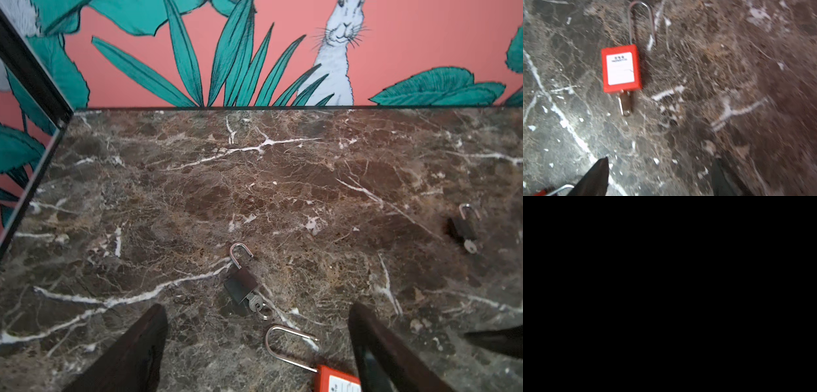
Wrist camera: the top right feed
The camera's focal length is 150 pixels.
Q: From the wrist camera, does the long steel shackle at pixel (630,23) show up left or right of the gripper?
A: left
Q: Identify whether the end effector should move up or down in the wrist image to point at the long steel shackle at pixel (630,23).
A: up
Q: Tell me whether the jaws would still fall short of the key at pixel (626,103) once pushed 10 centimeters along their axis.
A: no
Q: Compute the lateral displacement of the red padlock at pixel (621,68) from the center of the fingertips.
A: 3.7 centimeters left
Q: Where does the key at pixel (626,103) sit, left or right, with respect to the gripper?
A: left
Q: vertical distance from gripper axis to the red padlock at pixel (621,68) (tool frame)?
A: 2.1 centimeters up
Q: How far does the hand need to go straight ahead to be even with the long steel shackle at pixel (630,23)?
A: about 14.1 centimeters
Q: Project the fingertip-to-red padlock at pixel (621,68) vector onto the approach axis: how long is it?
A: about 9.0 centimeters
